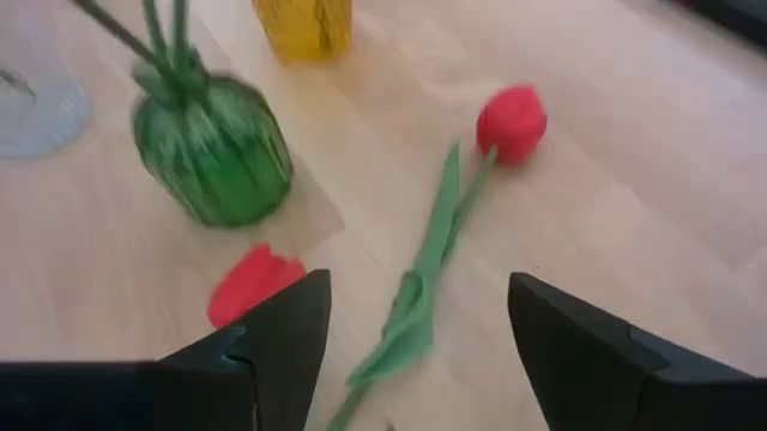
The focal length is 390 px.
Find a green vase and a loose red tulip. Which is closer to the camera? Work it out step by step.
Green vase: at (216, 143), depth ≈ 16.0 cm
Loose red tulip: at (511, 122), depth ≈ 19.6 cm
Depths: 16.0 < 19.6
Closer: green vase
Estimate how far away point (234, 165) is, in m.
0.17
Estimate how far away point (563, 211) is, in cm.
20.0
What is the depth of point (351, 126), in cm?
23.3
